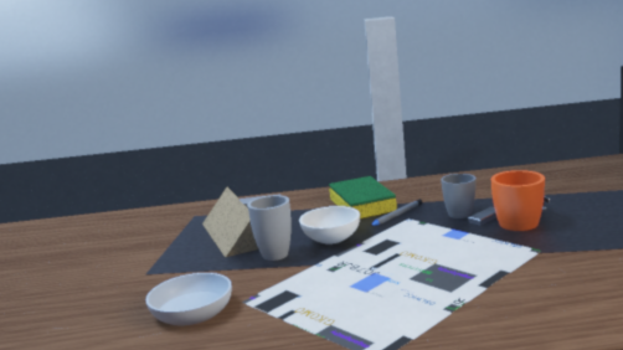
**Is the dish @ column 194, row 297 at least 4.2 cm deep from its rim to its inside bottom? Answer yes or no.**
No

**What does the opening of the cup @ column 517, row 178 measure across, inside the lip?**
6.0 cm

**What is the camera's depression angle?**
17°

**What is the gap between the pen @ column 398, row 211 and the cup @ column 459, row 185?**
5.3 cm

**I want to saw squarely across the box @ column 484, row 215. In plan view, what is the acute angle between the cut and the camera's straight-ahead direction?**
39°

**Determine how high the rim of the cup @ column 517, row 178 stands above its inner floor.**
6.2 cm

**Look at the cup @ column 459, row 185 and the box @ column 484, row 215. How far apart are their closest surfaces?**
1.3 cm

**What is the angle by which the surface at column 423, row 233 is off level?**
0°

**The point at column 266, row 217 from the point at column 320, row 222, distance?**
12.2 cm

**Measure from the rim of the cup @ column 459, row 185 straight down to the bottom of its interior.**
4.6 cm

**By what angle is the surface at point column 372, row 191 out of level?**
0°

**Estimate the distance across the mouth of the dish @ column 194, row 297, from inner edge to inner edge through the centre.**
8.8 cm

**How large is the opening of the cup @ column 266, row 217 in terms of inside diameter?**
4.6 cm

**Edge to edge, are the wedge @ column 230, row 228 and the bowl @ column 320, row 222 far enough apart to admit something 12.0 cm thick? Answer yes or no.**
No

